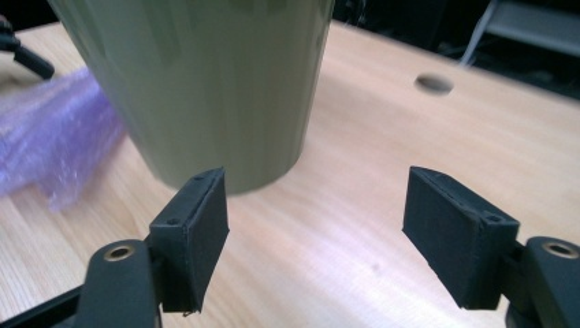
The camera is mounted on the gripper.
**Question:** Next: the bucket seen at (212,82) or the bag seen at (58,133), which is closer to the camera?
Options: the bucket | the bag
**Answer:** the bucket

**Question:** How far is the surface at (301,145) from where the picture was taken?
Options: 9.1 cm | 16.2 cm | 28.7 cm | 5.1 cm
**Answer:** 28.7 cm

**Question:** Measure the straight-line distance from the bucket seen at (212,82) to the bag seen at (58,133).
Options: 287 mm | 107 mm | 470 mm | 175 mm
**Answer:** 175 mm

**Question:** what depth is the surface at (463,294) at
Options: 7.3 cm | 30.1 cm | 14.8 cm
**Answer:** 7.3 cm

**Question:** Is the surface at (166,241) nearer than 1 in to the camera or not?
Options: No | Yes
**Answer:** No

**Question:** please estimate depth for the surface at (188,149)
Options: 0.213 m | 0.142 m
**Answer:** 0.213 m

